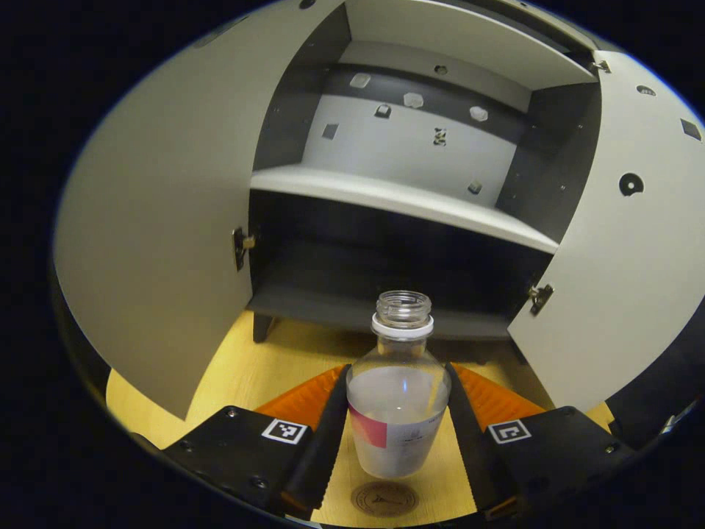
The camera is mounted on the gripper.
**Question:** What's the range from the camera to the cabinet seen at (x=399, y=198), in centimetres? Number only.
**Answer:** 25.6

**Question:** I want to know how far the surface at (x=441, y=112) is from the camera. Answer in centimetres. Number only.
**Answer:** 39.9

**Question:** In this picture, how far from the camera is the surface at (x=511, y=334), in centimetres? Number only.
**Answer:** 29.2

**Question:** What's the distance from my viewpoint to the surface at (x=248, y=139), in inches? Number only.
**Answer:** 7.9

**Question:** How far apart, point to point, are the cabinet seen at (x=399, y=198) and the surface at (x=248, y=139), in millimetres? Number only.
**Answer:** 190

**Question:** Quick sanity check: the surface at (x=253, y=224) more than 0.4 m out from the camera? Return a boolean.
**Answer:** False

